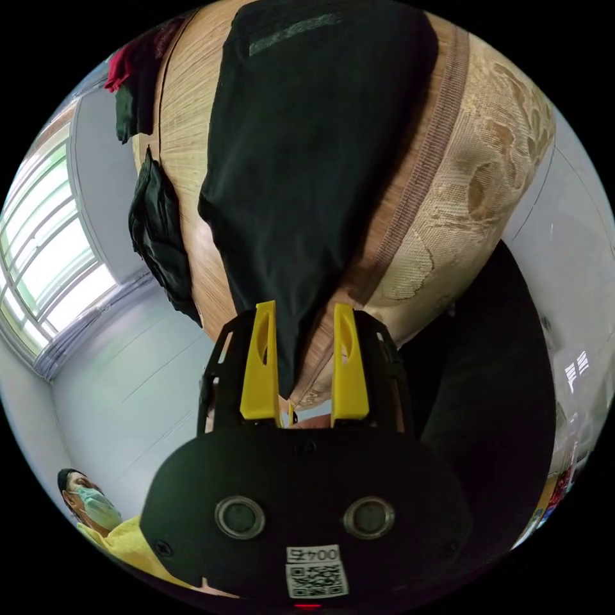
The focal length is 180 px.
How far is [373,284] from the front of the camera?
0.711 ft

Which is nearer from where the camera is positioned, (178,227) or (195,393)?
(178,227)

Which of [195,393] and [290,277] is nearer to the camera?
[290,277]

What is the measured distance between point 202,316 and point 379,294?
109.5 centimetres

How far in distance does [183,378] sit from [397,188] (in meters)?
2.040

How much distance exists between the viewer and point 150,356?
1483mm

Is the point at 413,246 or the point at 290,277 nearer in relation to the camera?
the point at 413,246

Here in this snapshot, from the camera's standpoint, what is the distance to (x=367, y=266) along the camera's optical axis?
0.207 meters

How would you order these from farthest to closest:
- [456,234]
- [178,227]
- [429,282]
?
[178,227] > [429,282] > [456,234]

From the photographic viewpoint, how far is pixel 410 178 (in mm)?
118

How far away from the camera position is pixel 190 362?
5.142 ft

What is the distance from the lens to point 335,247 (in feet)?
0.654

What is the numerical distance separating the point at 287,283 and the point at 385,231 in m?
0.161

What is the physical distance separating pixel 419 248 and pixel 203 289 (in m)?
0.740

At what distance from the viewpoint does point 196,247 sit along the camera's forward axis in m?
0.468

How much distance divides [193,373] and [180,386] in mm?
192

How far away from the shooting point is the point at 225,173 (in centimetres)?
18.4

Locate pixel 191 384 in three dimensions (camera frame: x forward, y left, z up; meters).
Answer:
(1.447, 1.158, -0.703)

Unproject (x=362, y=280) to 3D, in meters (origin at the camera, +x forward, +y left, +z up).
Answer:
(0.224, -0.069, 0.041)

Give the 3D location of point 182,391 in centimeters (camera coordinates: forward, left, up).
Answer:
(138.2, 123.9, -77.5)

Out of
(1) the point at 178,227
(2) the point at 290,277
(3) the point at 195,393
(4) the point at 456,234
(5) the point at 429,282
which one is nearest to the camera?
(4) the point at 456,234

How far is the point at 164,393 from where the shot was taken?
1.322 m

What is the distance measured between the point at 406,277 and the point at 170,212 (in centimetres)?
64.1
